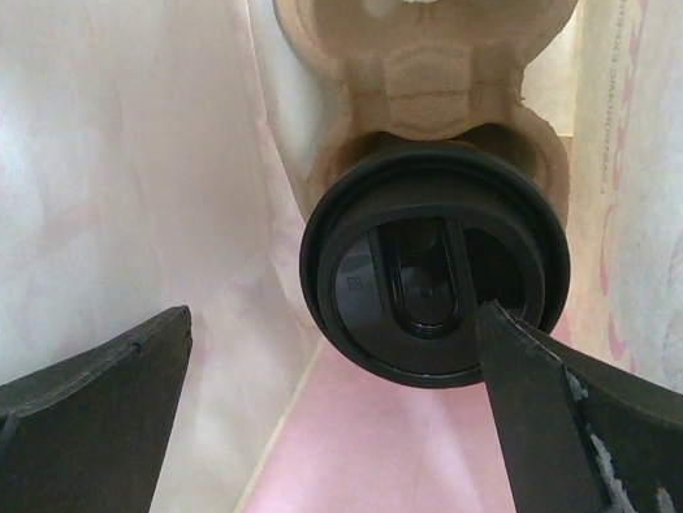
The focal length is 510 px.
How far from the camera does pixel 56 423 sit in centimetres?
7.9

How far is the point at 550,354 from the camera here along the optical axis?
10.4 centimetres

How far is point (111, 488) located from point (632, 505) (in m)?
0.090

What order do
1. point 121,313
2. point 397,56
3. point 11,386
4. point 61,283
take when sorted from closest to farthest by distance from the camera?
point 11,386 < point 61,283 < point 121,313 < point 397,56

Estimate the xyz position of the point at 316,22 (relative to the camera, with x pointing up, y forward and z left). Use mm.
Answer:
(81, 175, 9)

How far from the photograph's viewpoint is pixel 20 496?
0.070 meters

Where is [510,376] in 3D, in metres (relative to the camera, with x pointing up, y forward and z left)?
(-0.029, 0.123, -0.041)

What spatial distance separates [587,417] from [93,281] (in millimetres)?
110

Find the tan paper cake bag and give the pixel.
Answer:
(80, 129)

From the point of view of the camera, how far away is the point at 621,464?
75 mm

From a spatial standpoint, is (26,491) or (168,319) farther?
(168,319)

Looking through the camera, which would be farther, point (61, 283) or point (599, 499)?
point (61, 283)

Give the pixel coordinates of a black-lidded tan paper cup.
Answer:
(436, 280)

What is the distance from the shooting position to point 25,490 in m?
0.072

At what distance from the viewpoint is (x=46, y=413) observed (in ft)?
0.251

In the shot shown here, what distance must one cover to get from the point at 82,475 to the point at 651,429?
3.51 inches

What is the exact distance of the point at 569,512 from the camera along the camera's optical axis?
0.302 feet

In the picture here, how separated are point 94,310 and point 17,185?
0.035m

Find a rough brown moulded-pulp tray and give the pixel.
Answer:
(429, 51)

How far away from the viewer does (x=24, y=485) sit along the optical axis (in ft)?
0.234
